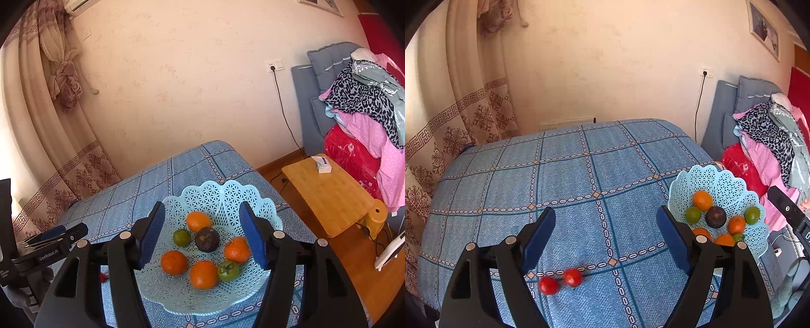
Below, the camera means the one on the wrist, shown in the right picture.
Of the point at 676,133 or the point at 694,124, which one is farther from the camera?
the point at 694,124

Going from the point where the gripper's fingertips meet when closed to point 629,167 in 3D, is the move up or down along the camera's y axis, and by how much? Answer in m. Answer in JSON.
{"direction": "up", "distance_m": 0.034}

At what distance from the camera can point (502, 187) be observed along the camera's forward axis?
286mm

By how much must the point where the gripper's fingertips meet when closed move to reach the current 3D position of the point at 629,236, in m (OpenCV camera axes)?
(0.037, 0.075, 0.095)

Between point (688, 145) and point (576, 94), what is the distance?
2.731 feet

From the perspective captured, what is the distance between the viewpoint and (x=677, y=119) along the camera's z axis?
121.0 cm

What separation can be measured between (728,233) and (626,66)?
1.050 meters

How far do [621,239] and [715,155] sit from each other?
147.8 cm

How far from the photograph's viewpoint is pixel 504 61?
0.677 meters

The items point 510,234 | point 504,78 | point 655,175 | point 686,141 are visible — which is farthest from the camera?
point 504,78

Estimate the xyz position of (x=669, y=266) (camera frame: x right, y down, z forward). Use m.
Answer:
(0.094, 0.148, 0.181)

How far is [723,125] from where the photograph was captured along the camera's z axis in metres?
1.062

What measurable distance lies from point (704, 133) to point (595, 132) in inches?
55.04

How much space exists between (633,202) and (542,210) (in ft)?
0.540

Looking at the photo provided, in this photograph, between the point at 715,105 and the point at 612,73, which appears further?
the point at 715,105

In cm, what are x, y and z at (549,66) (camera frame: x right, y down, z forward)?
(-35.9, -63.8, 79.5)

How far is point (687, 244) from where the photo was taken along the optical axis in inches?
2.62

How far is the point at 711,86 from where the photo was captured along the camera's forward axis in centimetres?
102.0

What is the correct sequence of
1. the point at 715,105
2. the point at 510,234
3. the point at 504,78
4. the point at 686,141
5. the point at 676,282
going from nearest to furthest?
1. the point at 676,282
2. the point at 510,234
3. the point at 686,141
4. the point at 504,78
5. the point at 715,105

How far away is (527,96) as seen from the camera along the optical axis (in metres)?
0.887

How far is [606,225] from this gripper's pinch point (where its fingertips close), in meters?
0.124

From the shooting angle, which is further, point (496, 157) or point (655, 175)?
point (496, 157)

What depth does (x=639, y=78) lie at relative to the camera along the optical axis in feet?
3.102

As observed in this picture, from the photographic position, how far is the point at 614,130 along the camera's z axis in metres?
0.460

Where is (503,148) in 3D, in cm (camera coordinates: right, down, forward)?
(-31.5, -5.7, 40.4)

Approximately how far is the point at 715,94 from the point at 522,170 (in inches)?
61.87

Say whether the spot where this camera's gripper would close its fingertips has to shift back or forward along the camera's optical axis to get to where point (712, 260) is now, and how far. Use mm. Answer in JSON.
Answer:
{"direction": "back", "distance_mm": 80}
